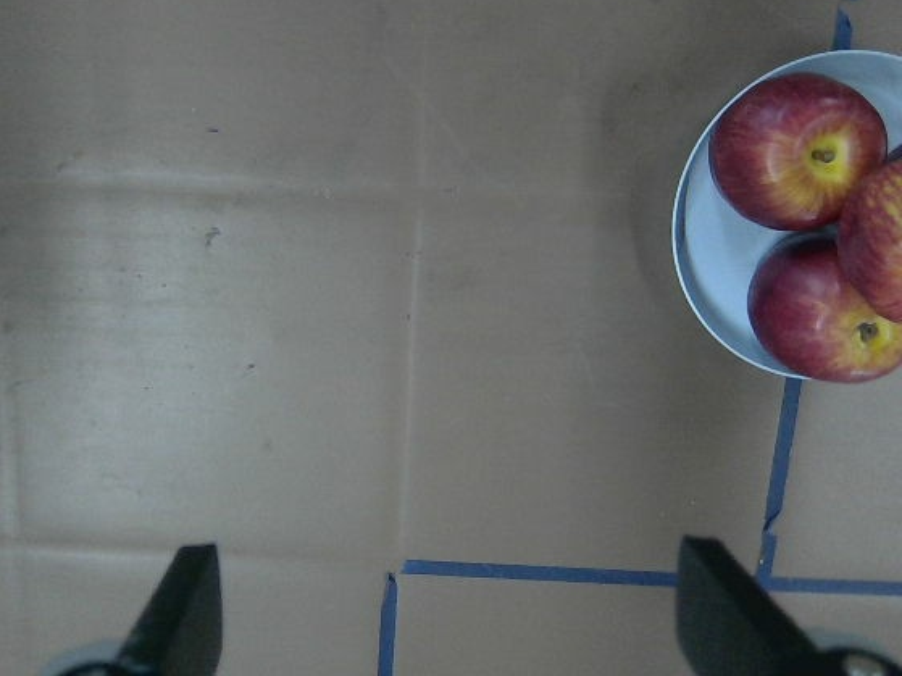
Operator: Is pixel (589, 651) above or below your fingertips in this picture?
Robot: Pixel (589, 651) appears below the fingertips in the picture.
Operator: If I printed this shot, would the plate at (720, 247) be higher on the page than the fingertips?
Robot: Yes.
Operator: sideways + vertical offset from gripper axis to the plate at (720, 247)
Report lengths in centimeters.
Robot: You'd move 17.6 cm to the right and 5.1 cm up.
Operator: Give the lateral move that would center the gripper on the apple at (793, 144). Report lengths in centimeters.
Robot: Approximately 17.9 cm to the right.
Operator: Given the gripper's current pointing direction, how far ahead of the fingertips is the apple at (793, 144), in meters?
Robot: About 0.209 m.
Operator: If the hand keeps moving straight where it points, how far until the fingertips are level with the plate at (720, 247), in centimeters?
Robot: The plate at (720, 247) is 27.5 cm ahead.
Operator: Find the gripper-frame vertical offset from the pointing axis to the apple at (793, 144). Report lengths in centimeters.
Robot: Move the gripper 10.4 cm up.
